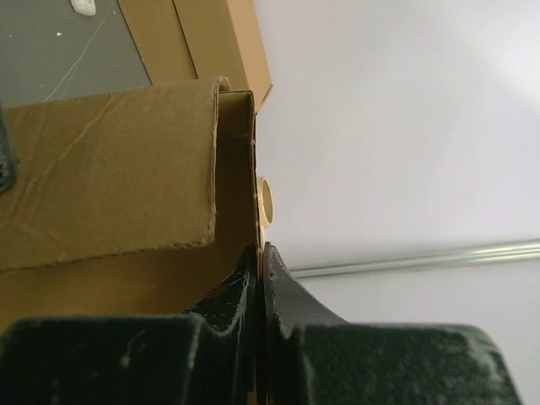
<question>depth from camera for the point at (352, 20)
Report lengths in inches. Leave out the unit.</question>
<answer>21.4</answer>
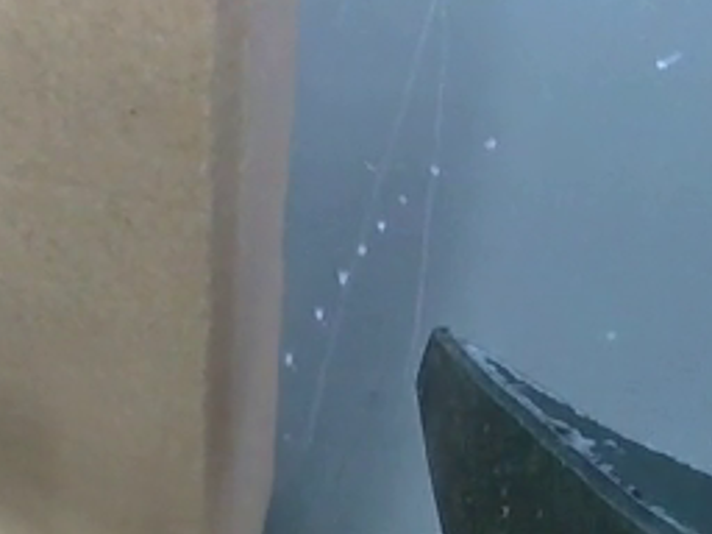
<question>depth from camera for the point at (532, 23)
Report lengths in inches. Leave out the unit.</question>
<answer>11.8</answer>
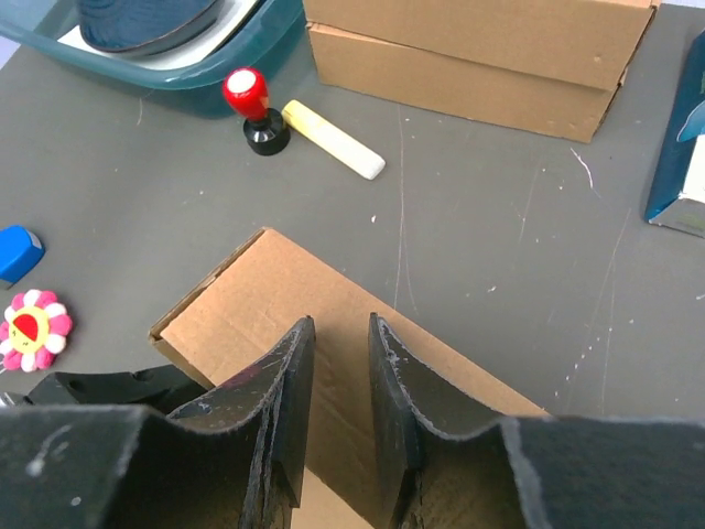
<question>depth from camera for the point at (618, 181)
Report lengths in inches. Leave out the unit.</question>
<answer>13.6</answer>
